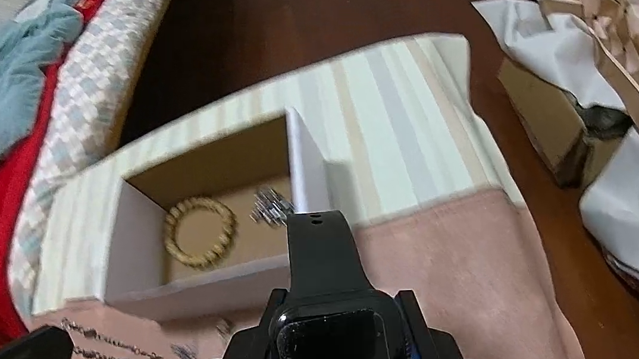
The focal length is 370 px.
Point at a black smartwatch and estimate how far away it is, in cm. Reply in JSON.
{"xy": [339, 346], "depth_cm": 8.4}
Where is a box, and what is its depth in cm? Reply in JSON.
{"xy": [574, 155], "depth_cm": 55.8}
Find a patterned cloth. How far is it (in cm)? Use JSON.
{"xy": [98, 69], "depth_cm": 59.9}
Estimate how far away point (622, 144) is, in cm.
47.3
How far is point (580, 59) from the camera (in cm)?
54.3
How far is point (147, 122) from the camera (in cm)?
121.7
